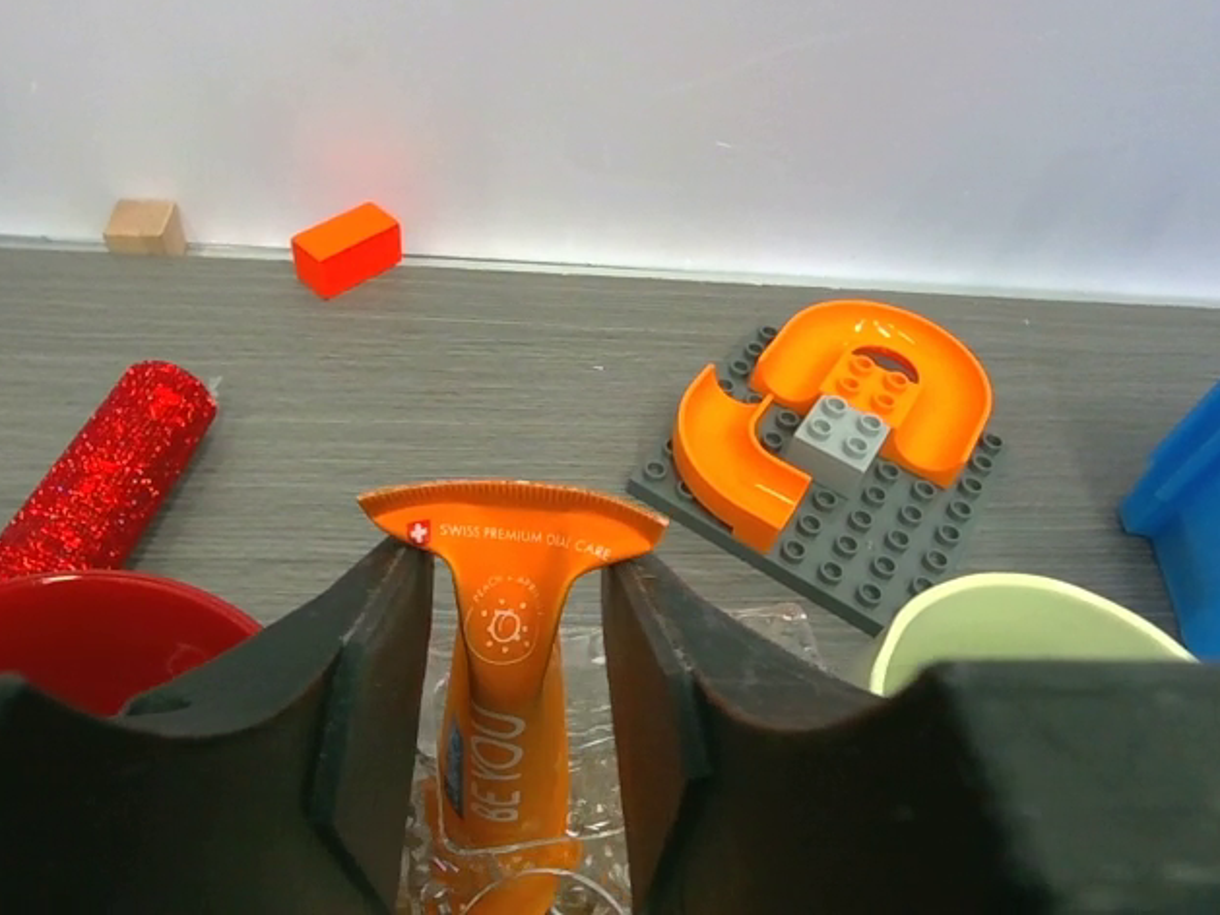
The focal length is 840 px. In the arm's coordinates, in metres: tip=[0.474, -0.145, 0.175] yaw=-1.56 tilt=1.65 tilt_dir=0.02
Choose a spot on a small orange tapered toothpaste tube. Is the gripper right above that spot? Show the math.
Small orange tapered toothpaste tube: pixel (520, 536)
Spot straight below the gripper: (478, 854)
Offset right in the picture ≈ 0.001 m
Offset up in the picture ≈ -0.012 m (measured parallel to the ground, though from here the point appears above the landing spot)
Picture right, in the arm's axes = (cos(yaw), sin(yaw)) = (cos(-1.56), sin(-1.56)) = (0.011, -1.000)
Picture up, in the arm's axes = (-sin(yaw), cos(yaw)) = (1.000, 0.011)
Move = offset right × picture right + offset up × picture up = 0.001 × (0.011, -1.000) + (-0.012) × (1.000, 0.011) = (-0.012, -0.001) m
New position = tip + move = (0.474, -0.145) + (-0.012, -0.001) = (0.462, -0.146) m
Distance to move = √((-0.012)² + (-0.001)²) = 0.012 m
Lined up (within 0.02 m)? 0.012 < 0.02, so yes
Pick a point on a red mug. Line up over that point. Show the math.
Red mug: pixel (97, 632)
Spot straight below the gripper: (478, 854)
Offset right in the picture ≈ -0.078 m
Offset up in the picture ≈ -0.004 m
Picture right, in the arm's axes = (cos(yaw), sin(yaw)) = (cos(-1.56), sin(-1.56)) = (0.011, -1.000)
Picture up, in the arm's axes = (-sin(yaw), cos(yaw)) = (1.000, 0.011)
Move = offset right × picture right + offset up × picture up = -0.078 × (0.011, -1.000) + (-0.004) × (1.000, 0.011) = (-0.005, 0.078) m
New position = tip + move = (0.474, -0.145) + (-0.005, 0.078) = (0.469, -0.067) m
Distance to move = √((-0.005)² + 0.078²) = 0.078 m
Lined up before moving (within 0.02 m)? 0.078 ≥ 0.02, so no
